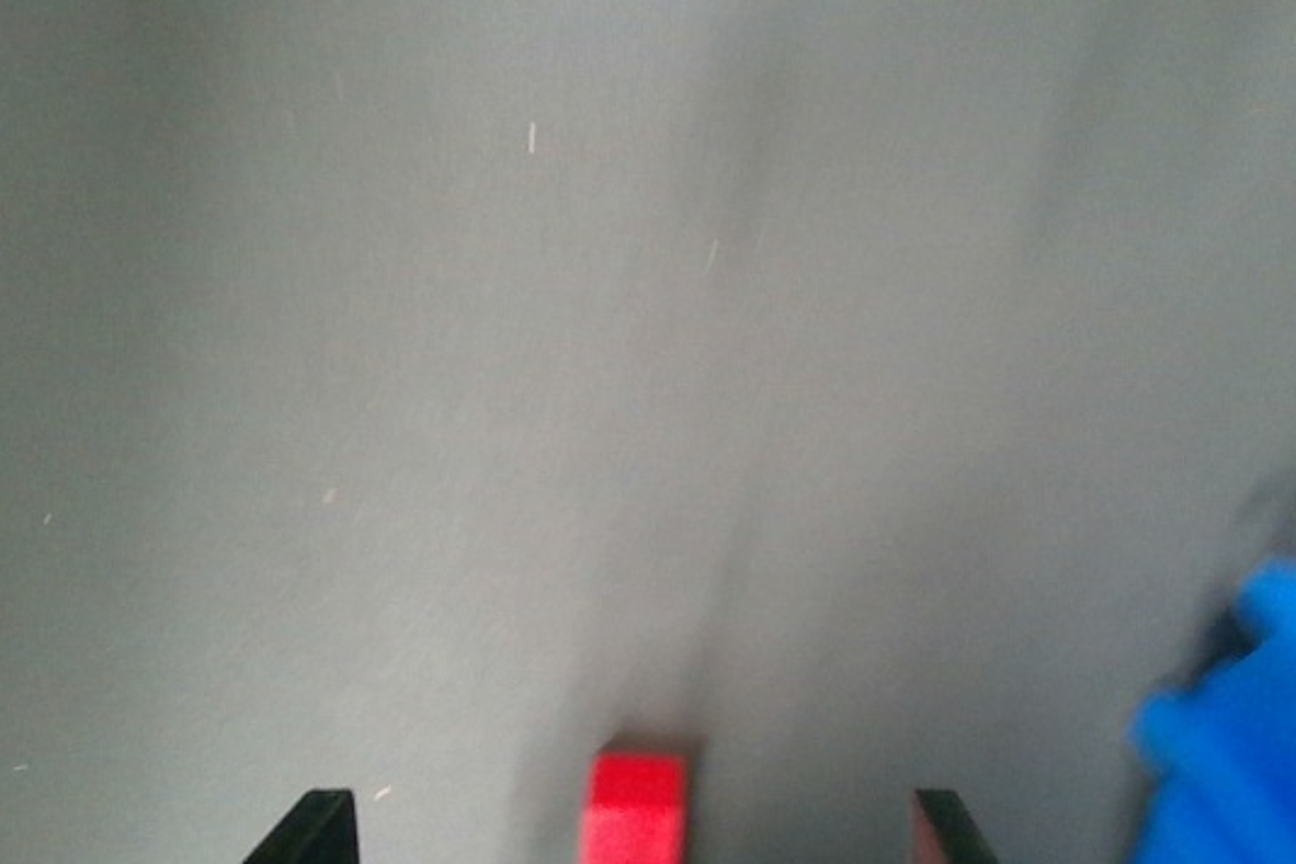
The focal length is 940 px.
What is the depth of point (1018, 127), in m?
0.308
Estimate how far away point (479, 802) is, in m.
0.385
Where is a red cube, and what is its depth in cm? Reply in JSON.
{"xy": [634, 811], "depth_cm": 34.9}
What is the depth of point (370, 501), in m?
0.346
